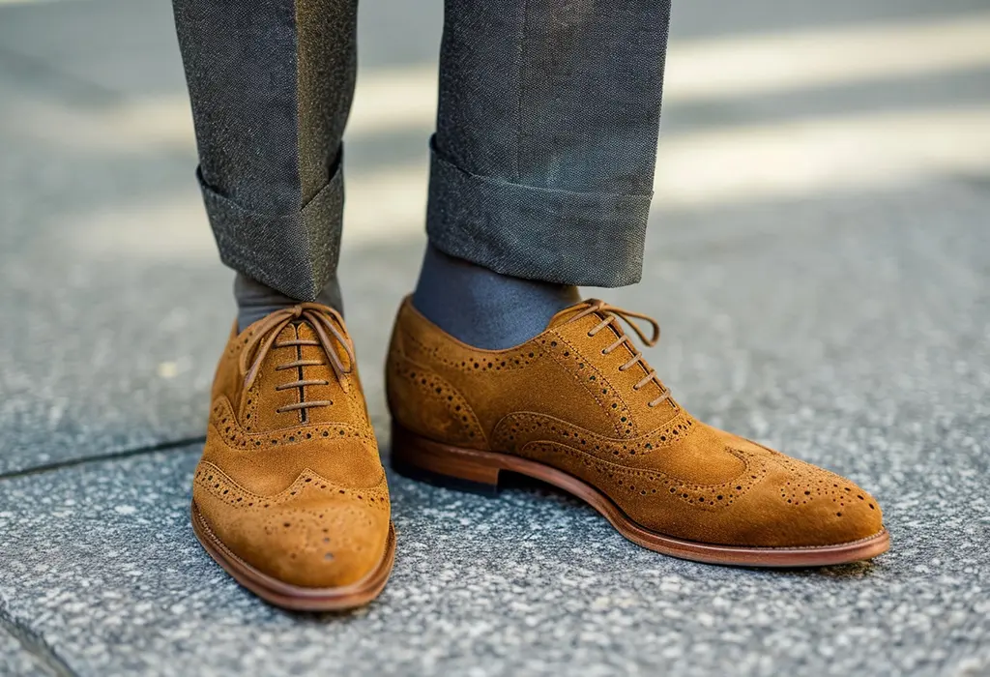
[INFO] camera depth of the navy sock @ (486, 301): 0.977 metres
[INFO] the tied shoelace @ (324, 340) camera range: 0.945 metres
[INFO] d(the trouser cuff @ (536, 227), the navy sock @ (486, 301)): 0.055 metres
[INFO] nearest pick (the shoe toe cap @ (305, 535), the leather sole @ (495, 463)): the shoe toe cap
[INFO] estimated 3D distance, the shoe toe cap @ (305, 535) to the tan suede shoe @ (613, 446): 0.187 metres
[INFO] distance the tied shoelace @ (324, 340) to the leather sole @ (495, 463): 0.127 metres
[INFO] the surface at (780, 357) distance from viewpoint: 1.271 metres
